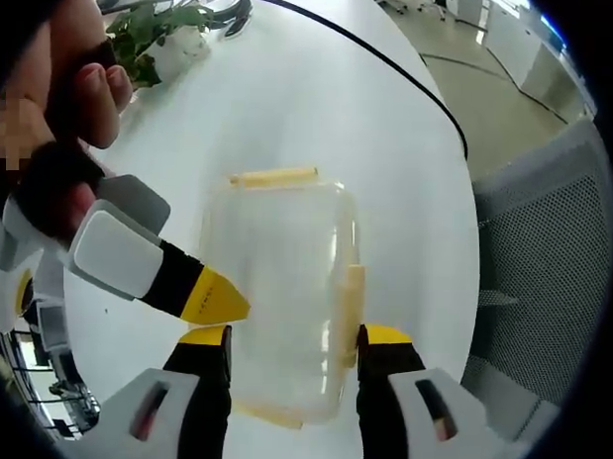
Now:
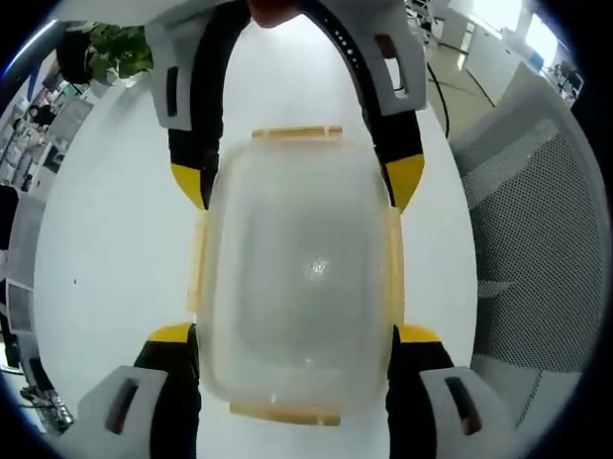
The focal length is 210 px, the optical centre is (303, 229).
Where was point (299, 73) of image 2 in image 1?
[300, 94]
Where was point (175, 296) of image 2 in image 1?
hidden
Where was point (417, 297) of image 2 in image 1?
hidden
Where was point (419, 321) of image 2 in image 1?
hidden
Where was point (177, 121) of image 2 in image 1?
moved
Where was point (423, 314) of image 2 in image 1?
hidden
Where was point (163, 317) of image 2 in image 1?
hidden
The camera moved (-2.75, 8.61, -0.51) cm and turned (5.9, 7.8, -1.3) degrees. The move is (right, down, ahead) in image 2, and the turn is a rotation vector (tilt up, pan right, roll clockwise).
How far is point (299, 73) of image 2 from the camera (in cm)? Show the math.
Match in image 1: (300, 94)
Lens distortion: too large to triangulate
Depth by eye ≈ 26.2 cm
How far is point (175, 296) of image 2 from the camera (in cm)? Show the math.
Match in image 1: hidden, so can't triangulate
Depth by eye ≈ 18.1 cm
